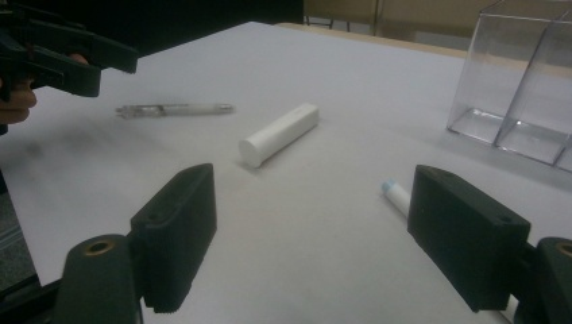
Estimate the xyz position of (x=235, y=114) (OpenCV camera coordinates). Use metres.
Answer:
(-0.057, -0.055, 0.335)

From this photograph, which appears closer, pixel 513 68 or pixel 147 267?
pixel 147 267

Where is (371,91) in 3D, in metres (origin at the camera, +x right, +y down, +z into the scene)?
(0.104, -0.086, 0.355)

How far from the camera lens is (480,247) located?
0.228 ft

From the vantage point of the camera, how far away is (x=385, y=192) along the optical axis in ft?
0.699

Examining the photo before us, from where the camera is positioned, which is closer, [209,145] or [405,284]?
[405,284]

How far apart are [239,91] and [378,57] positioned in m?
0.217

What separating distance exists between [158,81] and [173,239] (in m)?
0.418

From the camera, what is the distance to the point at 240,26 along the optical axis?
2.085 ft

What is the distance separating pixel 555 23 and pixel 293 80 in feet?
0.867

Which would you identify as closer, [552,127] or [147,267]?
[147,267]

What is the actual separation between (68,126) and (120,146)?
0.099 metres

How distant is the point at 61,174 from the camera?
0.269 metres

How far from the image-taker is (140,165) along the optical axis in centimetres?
27.2

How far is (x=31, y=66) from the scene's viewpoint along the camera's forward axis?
20.5 centimetres

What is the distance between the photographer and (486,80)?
235mm

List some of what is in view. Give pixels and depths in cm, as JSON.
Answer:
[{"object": "tube", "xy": [281, 134], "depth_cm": 26.1}]

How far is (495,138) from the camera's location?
25.1cm
